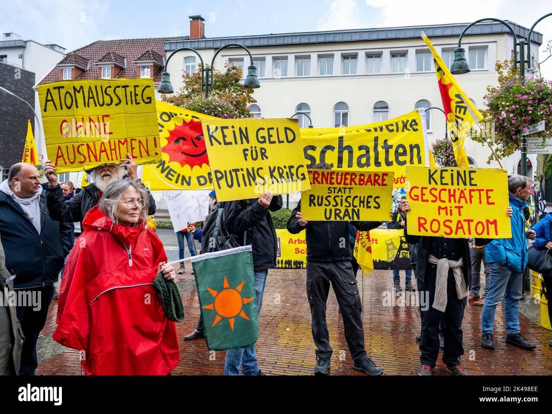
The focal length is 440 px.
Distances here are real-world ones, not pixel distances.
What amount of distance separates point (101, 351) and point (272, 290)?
579cm

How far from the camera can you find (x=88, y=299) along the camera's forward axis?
9.97ft

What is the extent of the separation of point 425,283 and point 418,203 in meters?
0.88

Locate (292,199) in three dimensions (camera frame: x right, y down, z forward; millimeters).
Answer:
(1154, -500, 30917)

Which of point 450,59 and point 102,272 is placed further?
point 450,59

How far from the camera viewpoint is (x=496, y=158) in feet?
23.5

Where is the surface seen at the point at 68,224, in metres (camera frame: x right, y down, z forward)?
(-2.56, 0.21, 5.44)

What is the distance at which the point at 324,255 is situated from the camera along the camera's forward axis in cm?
464

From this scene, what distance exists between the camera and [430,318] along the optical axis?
464cm

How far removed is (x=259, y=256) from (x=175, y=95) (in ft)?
86.4

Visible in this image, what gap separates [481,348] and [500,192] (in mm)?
2086

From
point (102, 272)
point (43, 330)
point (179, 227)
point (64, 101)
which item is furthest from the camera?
point (179, 227)

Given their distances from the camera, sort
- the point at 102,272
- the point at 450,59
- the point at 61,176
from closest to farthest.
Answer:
the point at 102,272
the point at 450,59
the point at 61,176

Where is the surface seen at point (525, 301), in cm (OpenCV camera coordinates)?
(449, 169, 791)

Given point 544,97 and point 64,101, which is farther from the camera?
point 544,97

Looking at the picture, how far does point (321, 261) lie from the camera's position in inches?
184

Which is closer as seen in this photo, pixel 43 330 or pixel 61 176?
pixel 43 330

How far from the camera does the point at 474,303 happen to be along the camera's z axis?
24.8 feet

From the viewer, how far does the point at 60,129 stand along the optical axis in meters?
4.35

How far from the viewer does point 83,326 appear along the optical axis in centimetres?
299

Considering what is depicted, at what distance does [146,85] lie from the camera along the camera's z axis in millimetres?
4541

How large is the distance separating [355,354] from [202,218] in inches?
157

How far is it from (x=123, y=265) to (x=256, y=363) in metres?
1.88
